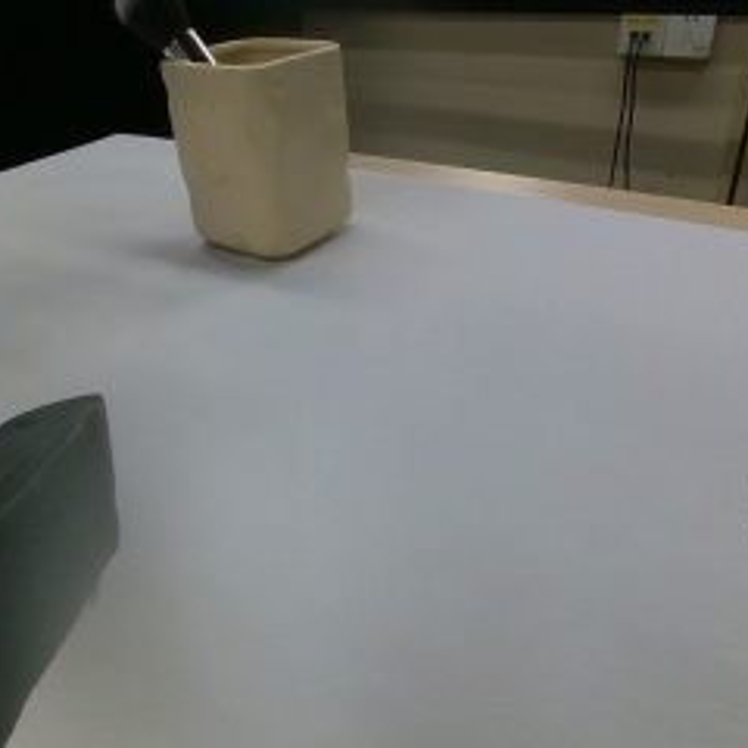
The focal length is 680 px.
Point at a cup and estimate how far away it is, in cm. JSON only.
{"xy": [263, 148], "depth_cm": 35.7}
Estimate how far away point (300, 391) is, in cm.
28.5
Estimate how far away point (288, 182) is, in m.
0.374
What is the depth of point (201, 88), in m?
0.353
